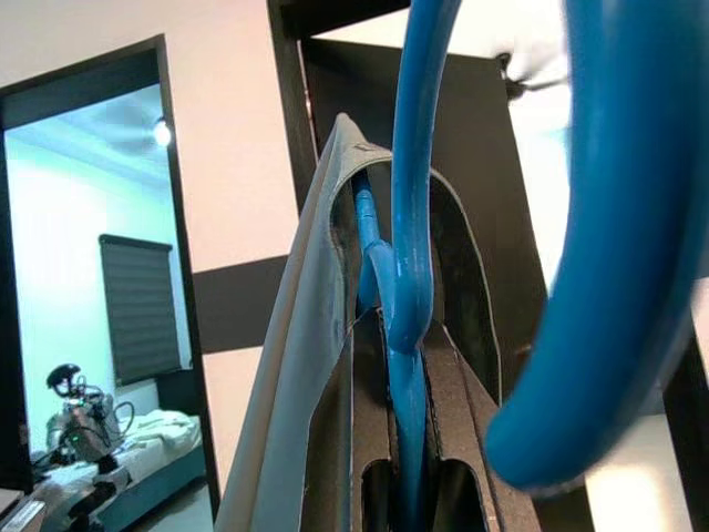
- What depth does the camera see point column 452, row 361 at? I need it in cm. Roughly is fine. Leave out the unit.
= 8
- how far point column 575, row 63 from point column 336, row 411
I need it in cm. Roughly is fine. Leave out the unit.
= 6
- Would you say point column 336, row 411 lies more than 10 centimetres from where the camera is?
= No
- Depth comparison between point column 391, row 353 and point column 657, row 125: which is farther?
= point column 391, row 353
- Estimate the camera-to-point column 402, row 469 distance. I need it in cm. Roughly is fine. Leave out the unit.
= 7
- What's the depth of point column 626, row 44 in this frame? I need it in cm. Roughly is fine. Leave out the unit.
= 5
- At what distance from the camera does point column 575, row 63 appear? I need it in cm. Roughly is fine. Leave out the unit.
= 6
